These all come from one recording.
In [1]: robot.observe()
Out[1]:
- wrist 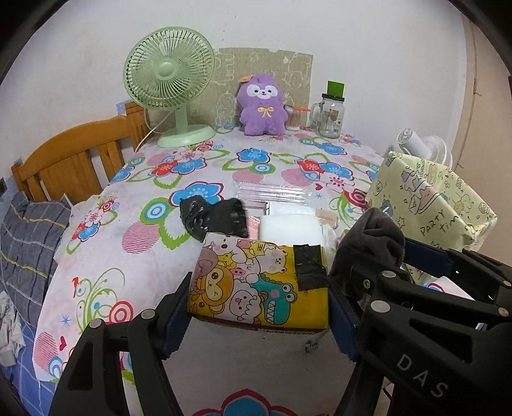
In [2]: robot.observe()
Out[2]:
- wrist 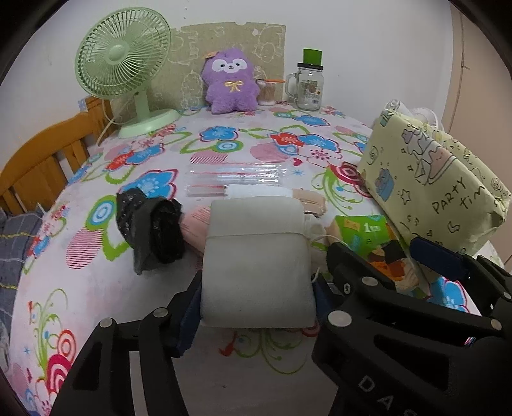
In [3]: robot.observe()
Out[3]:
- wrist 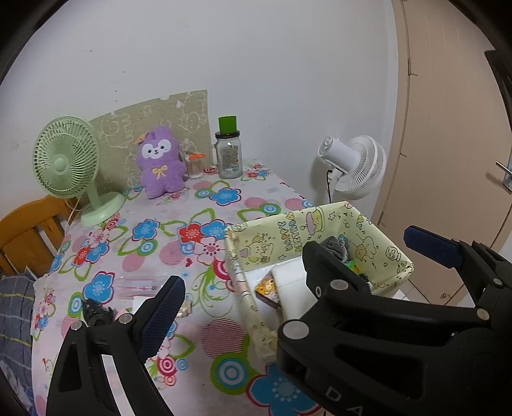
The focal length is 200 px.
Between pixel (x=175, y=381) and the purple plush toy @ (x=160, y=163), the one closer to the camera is pixel (x=175, y=381).
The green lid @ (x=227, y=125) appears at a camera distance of 49.4 centimetres.
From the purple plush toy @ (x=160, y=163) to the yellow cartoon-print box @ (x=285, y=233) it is 42.1 centimetres.
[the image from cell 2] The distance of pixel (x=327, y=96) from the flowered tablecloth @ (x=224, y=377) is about 78.2 centimetres.
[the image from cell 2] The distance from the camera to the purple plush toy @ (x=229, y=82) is 38.5 centimetres.
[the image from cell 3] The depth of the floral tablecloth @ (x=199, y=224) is 40.8 centimetres.
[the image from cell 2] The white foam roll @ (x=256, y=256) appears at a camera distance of 11.0 centimetres.
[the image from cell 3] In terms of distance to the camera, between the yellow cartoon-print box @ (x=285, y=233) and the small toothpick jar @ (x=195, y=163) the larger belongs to the small toothpick jar.
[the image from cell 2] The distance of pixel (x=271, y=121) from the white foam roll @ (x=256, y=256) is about 35.0 centimetres.
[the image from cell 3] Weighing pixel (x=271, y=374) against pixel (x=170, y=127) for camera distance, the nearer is pixel (x=271, y=374).
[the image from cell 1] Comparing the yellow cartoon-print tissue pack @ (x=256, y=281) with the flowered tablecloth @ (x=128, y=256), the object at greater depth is the flowered tablecloth.
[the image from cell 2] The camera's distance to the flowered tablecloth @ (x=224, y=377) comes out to 8.7 centimetres.
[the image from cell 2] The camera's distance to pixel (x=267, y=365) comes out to 9.3 centimetres.
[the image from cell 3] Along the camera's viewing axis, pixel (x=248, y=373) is 18.2 centimetres out.
